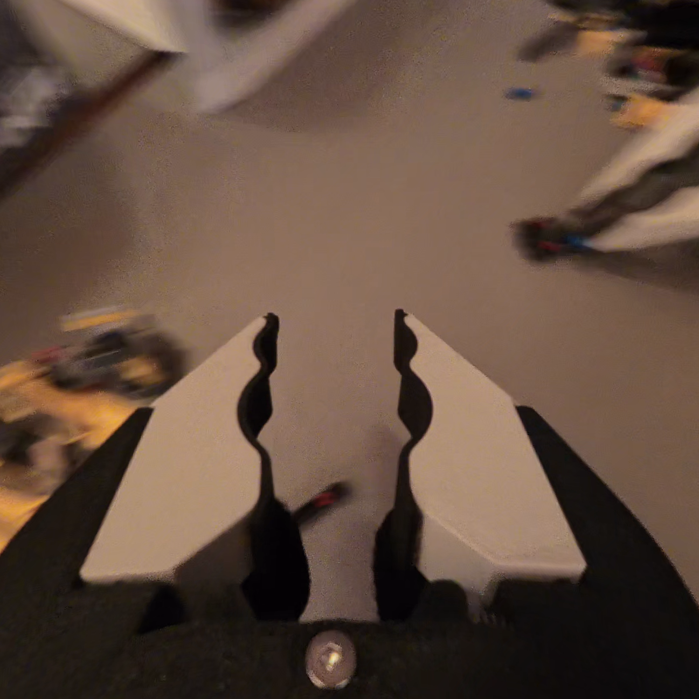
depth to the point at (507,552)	65 mm
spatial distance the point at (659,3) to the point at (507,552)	410 mm
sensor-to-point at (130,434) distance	85 mm
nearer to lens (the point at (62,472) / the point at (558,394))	The point at (62,472)
